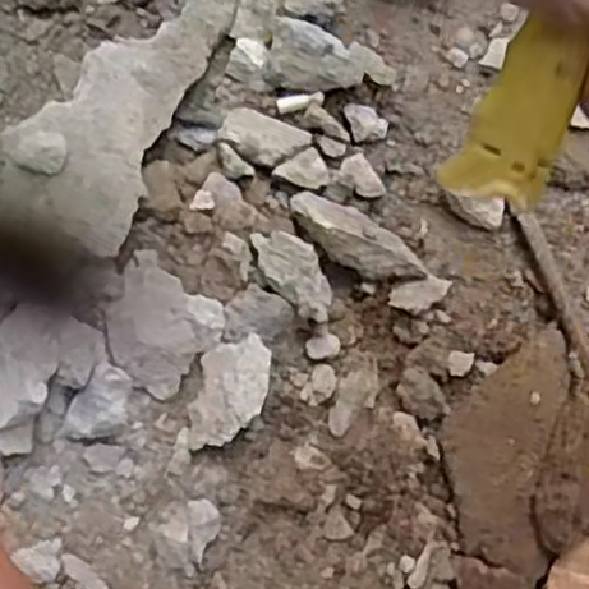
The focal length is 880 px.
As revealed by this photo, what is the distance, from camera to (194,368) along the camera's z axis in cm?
45.1

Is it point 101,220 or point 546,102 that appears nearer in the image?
point 546,102

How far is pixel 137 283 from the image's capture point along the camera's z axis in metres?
0.45

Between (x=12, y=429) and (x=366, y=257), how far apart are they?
0.19 m

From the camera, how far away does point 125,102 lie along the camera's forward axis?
44.4 cm

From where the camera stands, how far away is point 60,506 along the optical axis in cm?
44.6

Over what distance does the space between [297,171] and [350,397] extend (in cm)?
11.9

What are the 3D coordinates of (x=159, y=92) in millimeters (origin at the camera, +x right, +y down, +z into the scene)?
(-69, -104, 451)

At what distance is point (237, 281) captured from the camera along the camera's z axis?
448 millimetres

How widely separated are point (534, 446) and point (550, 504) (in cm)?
2.9

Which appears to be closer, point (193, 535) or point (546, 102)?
point (546, 102)

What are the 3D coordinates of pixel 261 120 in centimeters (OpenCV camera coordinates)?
(-1.8, -9.3, 47.0)

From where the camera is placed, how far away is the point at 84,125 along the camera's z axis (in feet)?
1.44

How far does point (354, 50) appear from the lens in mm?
483

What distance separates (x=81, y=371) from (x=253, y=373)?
84 millimetres

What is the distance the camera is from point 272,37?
1.575 ft

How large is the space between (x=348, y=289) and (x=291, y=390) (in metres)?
0.06

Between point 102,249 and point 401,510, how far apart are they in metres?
0.19

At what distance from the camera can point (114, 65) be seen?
0.45 meters

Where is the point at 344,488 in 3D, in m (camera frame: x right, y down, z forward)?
(0.024, 0.094, 0.430)
